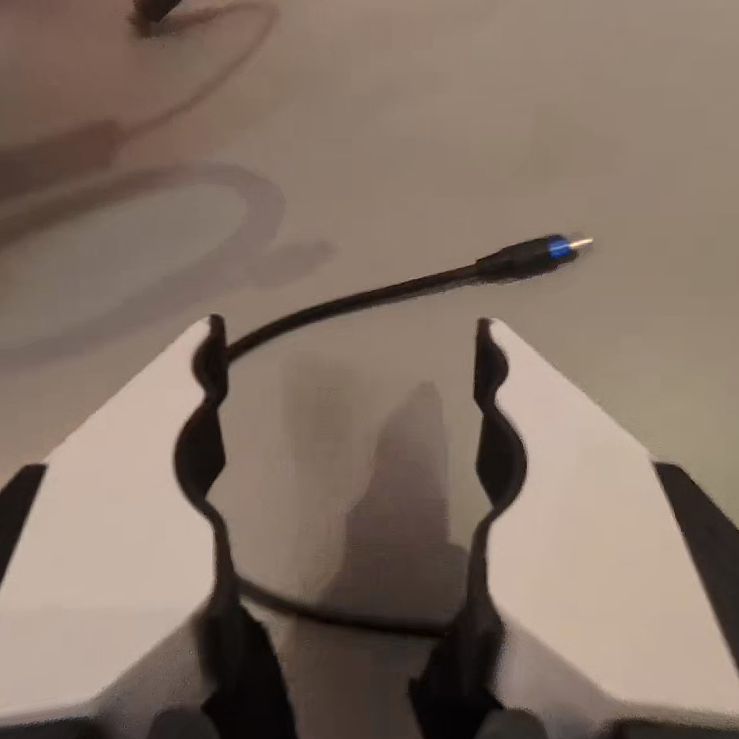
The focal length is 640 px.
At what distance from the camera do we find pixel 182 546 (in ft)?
0.253

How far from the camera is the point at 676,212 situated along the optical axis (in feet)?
0.644

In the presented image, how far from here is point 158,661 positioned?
0.213 feet

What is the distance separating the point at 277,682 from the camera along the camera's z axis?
156 mm

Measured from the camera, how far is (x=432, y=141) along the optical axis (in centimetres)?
20.8

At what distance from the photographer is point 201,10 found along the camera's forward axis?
9.01 inches

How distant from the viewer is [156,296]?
0.193 meters

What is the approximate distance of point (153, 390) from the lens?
4.17 inches

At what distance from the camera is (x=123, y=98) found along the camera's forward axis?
21.8cm
